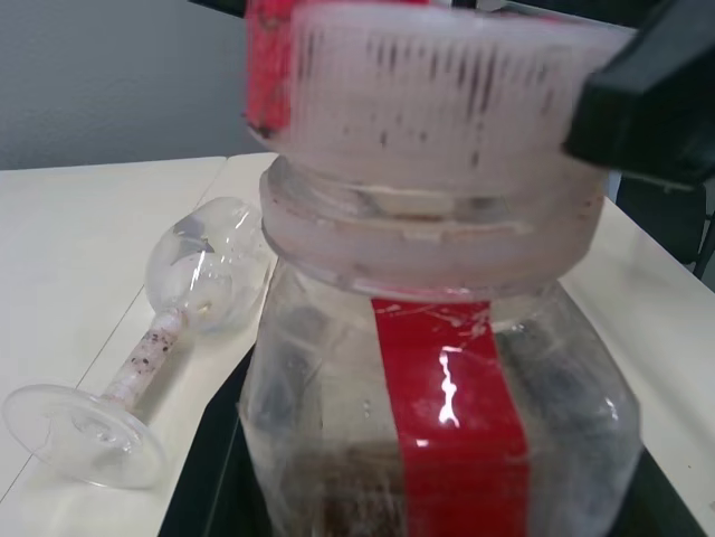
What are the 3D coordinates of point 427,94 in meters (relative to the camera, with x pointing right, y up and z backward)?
(0.010, 0.027, -0.067)

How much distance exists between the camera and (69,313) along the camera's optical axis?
32.5 centimetres

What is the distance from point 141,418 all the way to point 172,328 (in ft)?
0.197

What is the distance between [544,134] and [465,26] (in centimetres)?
2.3

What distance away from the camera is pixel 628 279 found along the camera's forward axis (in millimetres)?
310

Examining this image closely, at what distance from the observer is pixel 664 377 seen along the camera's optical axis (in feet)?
0.785

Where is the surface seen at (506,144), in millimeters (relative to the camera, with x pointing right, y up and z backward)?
(25, 21, -73)

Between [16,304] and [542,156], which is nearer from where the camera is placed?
[542,156]

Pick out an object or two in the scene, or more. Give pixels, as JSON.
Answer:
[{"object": "small clear plastic bottle", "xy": [442, 414]}, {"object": "clear stemmed wine glass", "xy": [169, 324]}]

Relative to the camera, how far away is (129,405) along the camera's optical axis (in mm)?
235

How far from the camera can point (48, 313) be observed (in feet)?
1.079

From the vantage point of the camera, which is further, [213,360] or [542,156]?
[213,360]

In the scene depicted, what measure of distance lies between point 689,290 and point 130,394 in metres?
0.358

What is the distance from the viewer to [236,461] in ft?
0.197

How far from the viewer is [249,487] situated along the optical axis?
0.060 m

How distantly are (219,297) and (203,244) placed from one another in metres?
0.053

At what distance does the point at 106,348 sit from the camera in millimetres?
290
